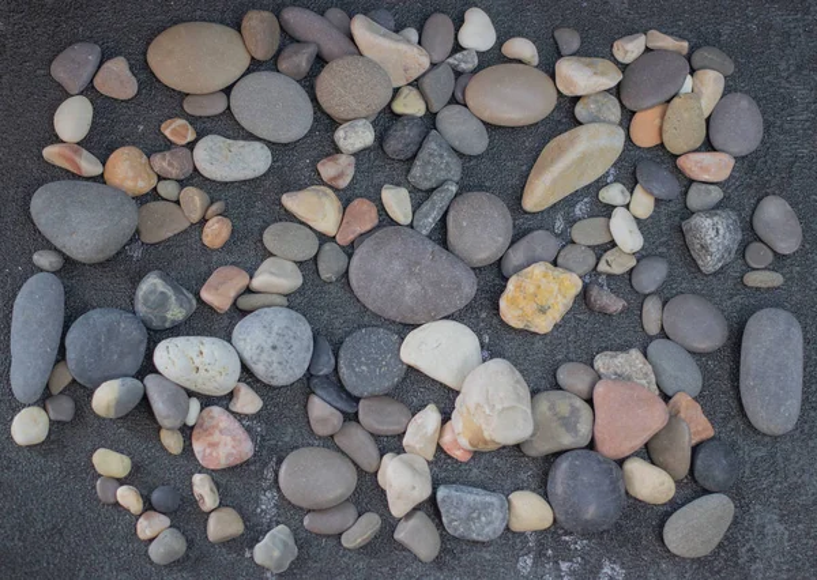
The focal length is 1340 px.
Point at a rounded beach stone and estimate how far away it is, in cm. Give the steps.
Location: (198, 57)
Edges: (147, 57), (248, 56)
Size in pixels = sqrt((248 - 147)^2 + (57 - 56)^2) = 101 px
Actual size: about 4.8 cm
Depth = focal length * actual size / size in pixels = 1340 * 4.8 / 101 = 63.7 cm
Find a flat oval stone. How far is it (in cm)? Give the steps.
Location: (409, 277)
Edges: (351, 260), (473, 294)
Size in pixels = sqrt((473 - 351)^2 + (294 - 260)^2) = 127 px
Actual size: about 6.0 cm
Depth = focal length * actual size / size in pixels = 1340 * 6.0 / 127 = 63.3 cm
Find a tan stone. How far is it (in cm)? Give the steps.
Location: (571, 164)
Edges: (522, 202), (620, 127)
Size in pixels = sqrt((620 - 522)^2 + (202 - 127)^2) = 123 px
Actual size: about 6.0 cm
Depth = focal length * actual size / size in pixels = 1340 * 6.0 / 123 = 65.4 cm
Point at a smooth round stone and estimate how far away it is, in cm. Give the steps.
Location: (772, 371)
Edges: (772, 308), (772, 435)
Size in pixels = 435 - 308 = 127 px
Actual size: about 6.1 cm
Depth = focal length * actual size / size in pixels = 1340 * 6.1 / 127 = 64.4 cm
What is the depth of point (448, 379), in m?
0.630
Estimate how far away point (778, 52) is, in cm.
68.5
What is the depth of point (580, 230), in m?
0.656
